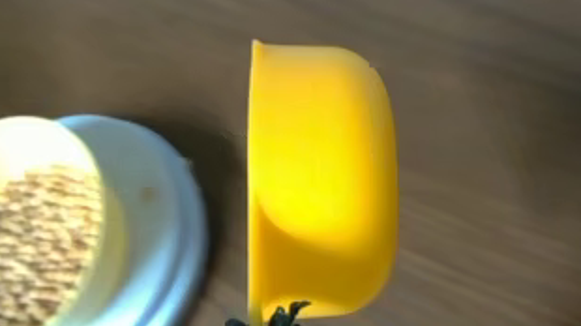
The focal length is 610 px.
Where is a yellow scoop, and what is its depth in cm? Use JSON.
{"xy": [321, 126], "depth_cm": 11.6}
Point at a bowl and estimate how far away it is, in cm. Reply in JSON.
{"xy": [17, 145], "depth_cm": 32.3}
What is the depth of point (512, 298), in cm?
28.3
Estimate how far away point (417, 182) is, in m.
0.318
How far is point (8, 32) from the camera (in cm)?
46.4
